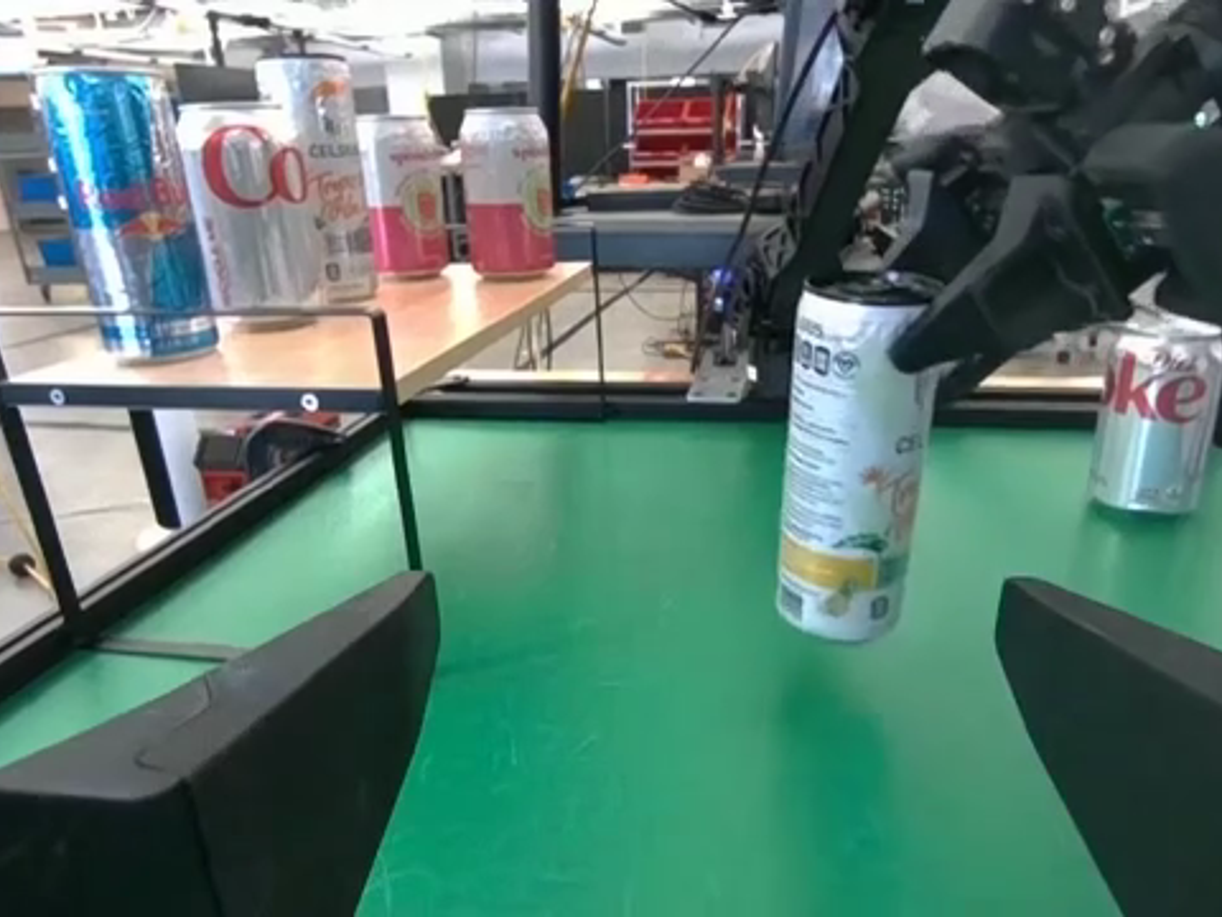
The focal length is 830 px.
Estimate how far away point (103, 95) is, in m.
0.363
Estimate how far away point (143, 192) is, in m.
0.384
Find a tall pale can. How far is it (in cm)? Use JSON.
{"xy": [846, 457], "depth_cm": 31.5}
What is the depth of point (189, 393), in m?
0.369
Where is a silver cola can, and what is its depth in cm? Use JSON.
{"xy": [1157, 411], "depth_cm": 52.3}
